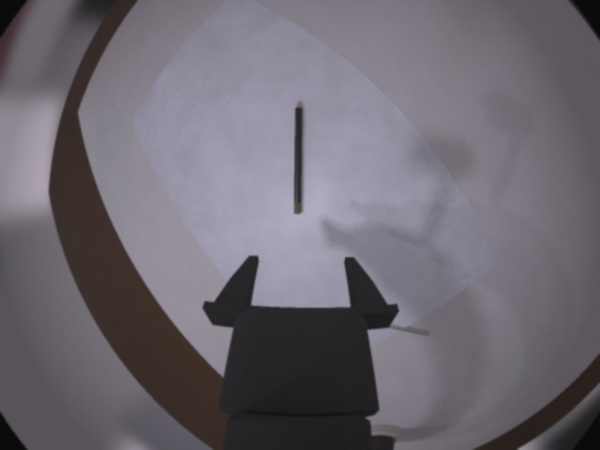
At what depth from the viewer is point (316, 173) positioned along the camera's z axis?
24.2 cm

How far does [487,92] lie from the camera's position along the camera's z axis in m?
0.161

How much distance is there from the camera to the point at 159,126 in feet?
0.979

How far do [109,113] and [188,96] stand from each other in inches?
12.83

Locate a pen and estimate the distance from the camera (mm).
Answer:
(297, 158), 236 mm

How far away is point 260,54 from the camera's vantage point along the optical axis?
0.230m

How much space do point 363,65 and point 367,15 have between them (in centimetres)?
8.7

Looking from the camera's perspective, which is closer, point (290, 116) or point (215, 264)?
point (290, 116)

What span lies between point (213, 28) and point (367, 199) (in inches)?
14.37

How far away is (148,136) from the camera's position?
0.310 meters

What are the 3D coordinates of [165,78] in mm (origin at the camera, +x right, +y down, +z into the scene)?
(-241, -263, 280)

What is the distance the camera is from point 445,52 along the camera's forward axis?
0.166 m

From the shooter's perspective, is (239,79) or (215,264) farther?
(215,264)

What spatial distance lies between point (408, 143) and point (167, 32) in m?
0.500

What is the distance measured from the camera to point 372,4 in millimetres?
174

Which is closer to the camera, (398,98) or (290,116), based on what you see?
(398,98)

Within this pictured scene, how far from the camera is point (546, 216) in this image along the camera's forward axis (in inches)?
6.26

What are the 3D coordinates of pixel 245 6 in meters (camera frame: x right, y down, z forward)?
(-0.087, -0.347, 0.216)
